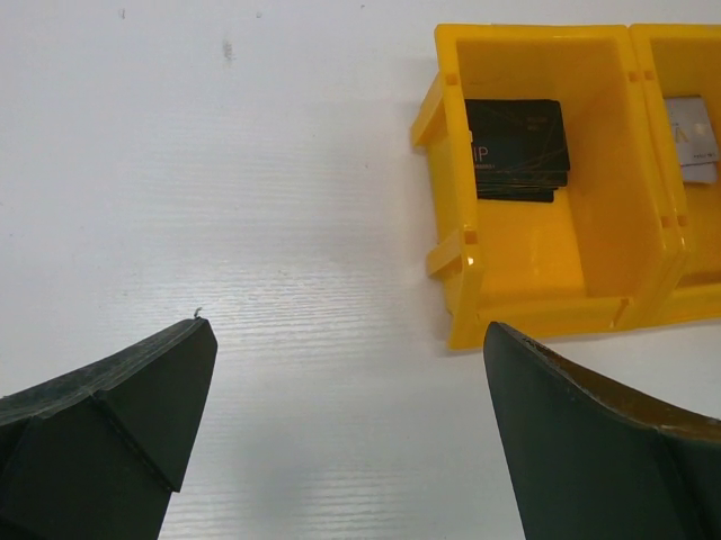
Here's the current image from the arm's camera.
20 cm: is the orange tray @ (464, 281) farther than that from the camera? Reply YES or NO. YES
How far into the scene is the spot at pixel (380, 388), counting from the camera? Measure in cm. 30.2
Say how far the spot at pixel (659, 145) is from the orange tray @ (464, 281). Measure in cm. 13.9
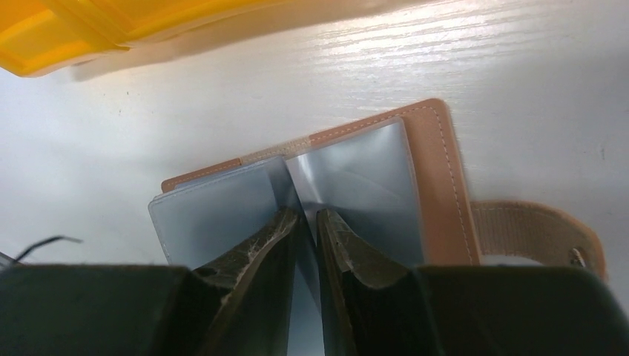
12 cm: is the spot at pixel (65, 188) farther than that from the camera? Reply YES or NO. YES
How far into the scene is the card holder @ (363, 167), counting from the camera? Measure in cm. 13.6
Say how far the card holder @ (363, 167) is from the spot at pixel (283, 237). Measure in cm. 4.9
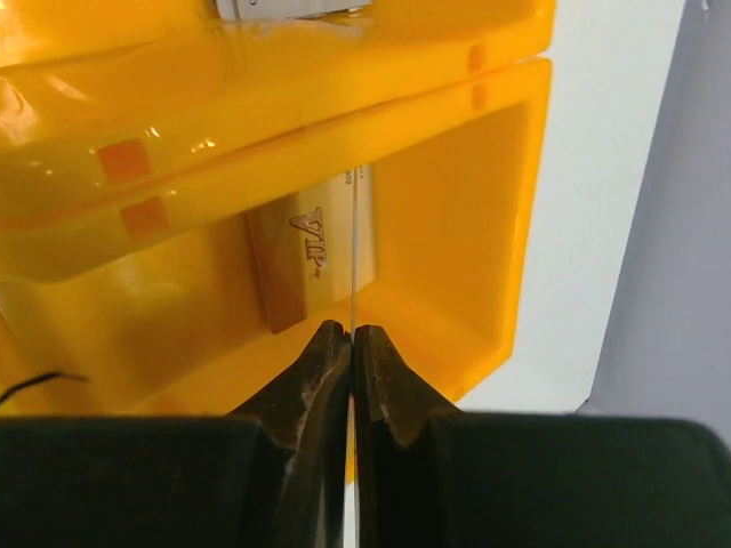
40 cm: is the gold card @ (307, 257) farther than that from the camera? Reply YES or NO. NO
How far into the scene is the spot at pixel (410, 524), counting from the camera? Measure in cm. 3.8
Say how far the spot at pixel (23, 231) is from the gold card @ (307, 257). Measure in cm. 13.9
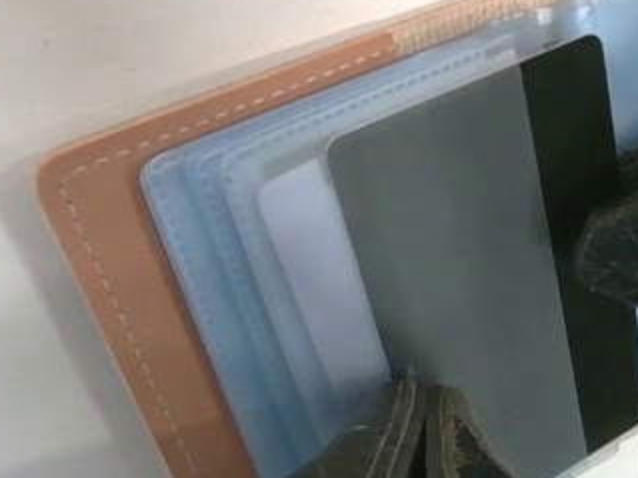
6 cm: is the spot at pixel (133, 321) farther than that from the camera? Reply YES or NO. YES
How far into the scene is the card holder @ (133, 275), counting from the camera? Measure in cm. 13.5
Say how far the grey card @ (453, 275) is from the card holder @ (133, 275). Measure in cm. 5.3
